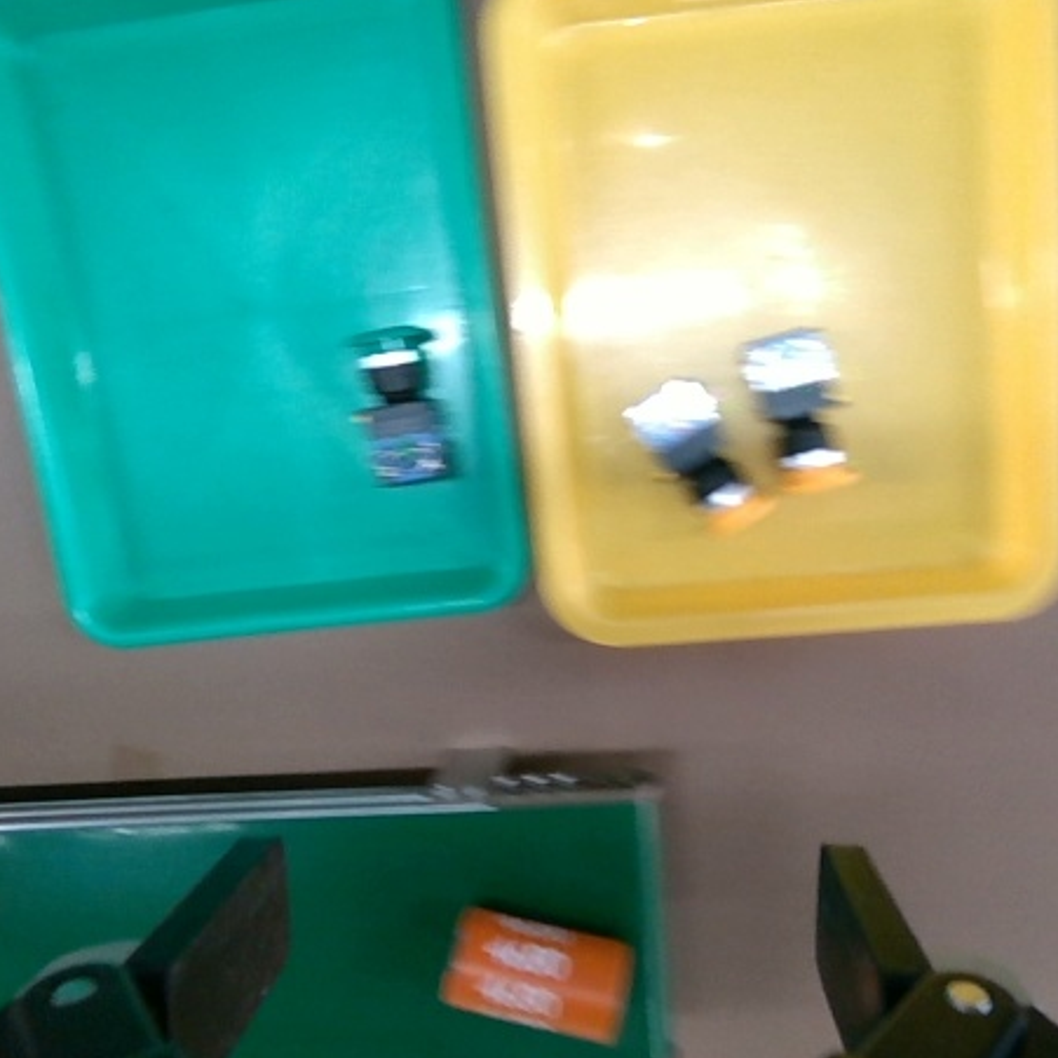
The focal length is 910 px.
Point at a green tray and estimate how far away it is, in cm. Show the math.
Pixel: (221, 158)
Edge pixels: (2, 320), (489, 260)
Apparent size = √((489 − 2)² + (320 − 260)²) = 491 px
True size ≈ 25.3 cm
Depth = focal length × true size / apparent size = 910 × 25.3 / 491 = 46.9 cm
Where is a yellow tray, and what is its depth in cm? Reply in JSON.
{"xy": [742, 156], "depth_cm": 44.7}
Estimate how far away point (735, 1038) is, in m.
0.535
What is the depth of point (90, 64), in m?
0.454
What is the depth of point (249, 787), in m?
0.523
